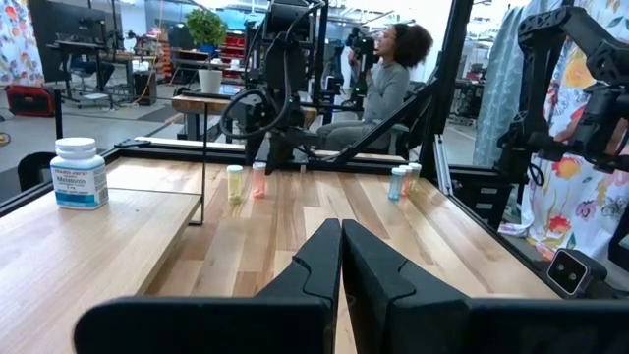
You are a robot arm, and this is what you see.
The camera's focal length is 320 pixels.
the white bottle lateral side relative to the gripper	Left
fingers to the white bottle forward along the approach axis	26 cm
